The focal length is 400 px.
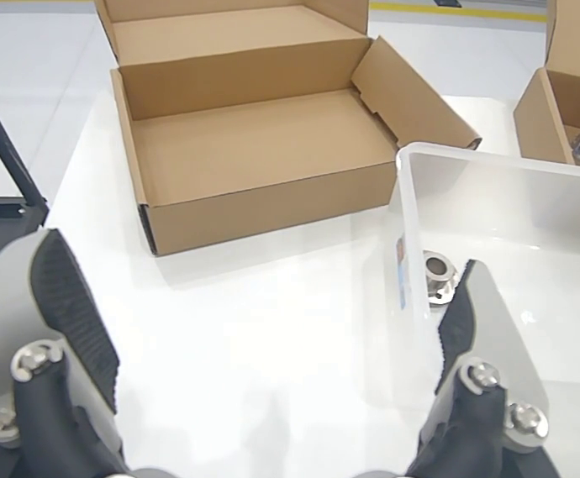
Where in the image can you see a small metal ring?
[440,275]

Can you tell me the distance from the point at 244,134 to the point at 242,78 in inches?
2.83

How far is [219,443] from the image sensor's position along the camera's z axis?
0.880ft

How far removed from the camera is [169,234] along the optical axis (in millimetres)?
332

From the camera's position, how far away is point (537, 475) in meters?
0.079

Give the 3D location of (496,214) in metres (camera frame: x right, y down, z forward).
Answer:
(0.187, -0.022, 0.386)

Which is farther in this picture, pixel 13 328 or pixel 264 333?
pixel 264 333

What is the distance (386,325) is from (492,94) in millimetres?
1580

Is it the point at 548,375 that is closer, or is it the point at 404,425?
the point at 404,425

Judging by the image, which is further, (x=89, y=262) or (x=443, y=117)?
(x=443, y=117)

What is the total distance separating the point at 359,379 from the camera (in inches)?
12.23

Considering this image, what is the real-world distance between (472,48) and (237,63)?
68.69 inches

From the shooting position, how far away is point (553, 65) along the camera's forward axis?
50.4cm

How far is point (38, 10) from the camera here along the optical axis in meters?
1.756

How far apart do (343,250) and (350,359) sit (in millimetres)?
105

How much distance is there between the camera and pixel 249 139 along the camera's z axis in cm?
46.0

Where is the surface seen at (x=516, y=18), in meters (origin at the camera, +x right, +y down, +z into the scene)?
(1.131, -1.101, 2.089)

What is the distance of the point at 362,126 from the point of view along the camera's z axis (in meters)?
0.500
